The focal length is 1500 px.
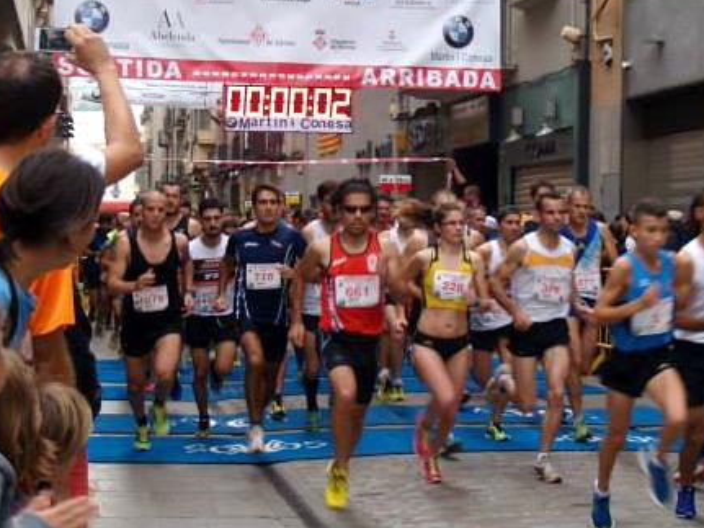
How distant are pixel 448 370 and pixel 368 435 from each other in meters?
2.39

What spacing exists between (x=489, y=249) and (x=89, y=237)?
25.5 feet

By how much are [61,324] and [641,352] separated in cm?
466

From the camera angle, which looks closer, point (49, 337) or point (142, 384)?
point (49, 337)

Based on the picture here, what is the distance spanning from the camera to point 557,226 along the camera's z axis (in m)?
10.6

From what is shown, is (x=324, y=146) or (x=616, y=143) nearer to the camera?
(x=616, y=143)

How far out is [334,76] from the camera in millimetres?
16852

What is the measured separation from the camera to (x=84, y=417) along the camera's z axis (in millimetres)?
3242

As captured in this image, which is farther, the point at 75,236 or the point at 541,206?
the point at 541,206

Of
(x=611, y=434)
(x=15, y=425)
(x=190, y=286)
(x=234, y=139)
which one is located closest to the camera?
(x=15, y=425)

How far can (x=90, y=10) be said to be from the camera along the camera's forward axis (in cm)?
1632

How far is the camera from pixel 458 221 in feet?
33.1

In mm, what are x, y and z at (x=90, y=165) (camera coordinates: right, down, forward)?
(-623, -234, 3618)

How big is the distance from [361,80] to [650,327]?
9.10 m

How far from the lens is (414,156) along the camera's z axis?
30844 mm

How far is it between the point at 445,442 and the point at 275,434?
2.26m

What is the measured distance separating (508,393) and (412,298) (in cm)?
97

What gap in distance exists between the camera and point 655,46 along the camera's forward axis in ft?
64.3

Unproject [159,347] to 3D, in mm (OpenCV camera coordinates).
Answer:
(-1455, 630, 11421)

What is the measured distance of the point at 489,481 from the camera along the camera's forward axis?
9874 mm

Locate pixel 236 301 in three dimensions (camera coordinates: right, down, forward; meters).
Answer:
(-0.94, 0.31, 12.25)

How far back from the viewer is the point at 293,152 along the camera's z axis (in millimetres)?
45000

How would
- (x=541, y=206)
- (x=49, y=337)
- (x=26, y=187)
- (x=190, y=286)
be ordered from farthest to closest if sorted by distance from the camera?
(x=190, y=286)
(x=541, y=206)
(x=49, y=337)
(x=26, y=187)
